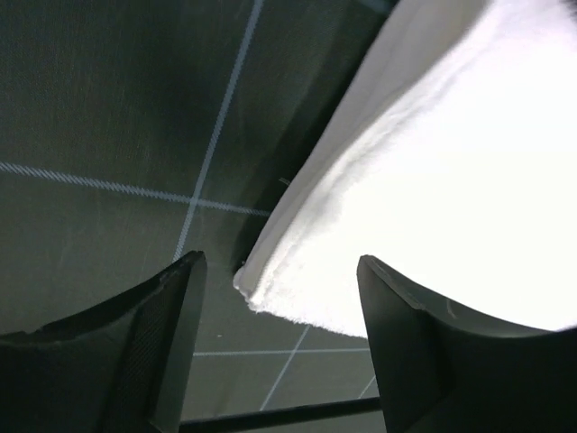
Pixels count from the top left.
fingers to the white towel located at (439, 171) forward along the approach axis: 0.05m.
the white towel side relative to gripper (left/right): Right.
